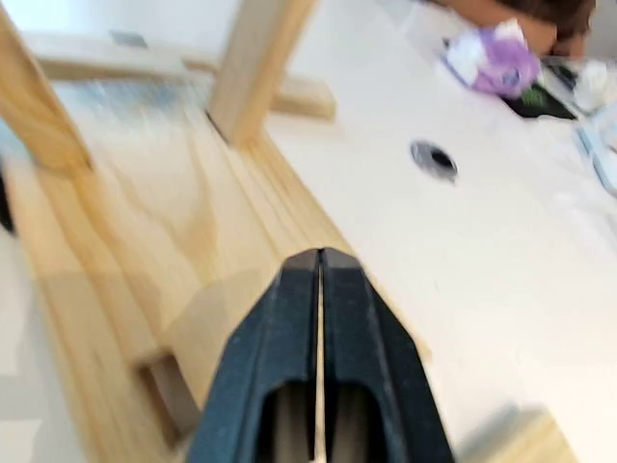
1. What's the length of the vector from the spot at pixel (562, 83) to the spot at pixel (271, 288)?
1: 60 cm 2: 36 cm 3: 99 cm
3
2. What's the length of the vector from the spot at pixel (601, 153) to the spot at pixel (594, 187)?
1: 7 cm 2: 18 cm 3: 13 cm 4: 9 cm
4
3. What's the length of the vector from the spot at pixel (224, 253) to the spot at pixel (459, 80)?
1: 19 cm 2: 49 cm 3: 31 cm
2
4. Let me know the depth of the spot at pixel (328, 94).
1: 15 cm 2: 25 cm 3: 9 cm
2
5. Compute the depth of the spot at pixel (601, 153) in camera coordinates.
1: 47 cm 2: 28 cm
1
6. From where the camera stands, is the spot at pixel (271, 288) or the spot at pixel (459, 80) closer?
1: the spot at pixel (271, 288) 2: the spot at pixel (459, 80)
1
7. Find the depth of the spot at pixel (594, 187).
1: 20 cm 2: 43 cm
2
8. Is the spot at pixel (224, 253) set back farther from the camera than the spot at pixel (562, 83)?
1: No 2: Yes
1
